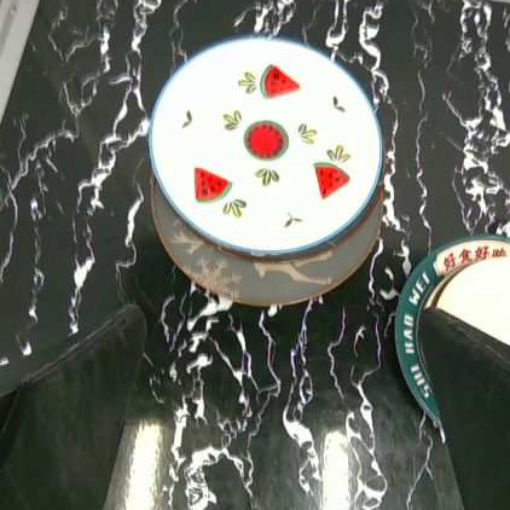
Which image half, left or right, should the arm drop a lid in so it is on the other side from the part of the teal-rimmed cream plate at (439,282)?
Left.

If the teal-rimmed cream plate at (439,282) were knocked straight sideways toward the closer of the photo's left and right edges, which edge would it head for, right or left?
Right.

